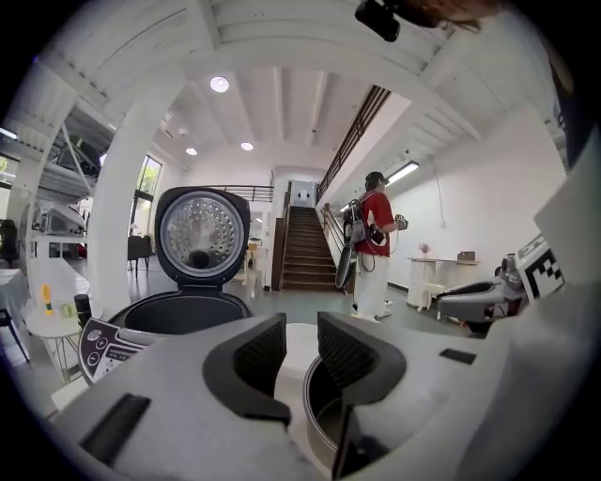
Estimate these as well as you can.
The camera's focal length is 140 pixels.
Q1. The spot at 171,254 — depth? Tell me briefly.
A1. Maybe 0.30m.

Q2. The spot at 300,369 — depth? Tell me briefly.
A2. Maybe 0.30m.

Q3. The spot at 260,261 — depth? Tell me briefly.
A3. Maybe 2.53m.

Q4. The spot at 358,150 — depth? Tell me briefly.
A4. Maybe 2.24m.

Q5. The spot at 310,245 — depth? Tell me briefly.
A5. Maybe 3.75m.

Q6. The spot at 290,265 — depth? Tell me briefly.
A6. Maybe 3.00m.

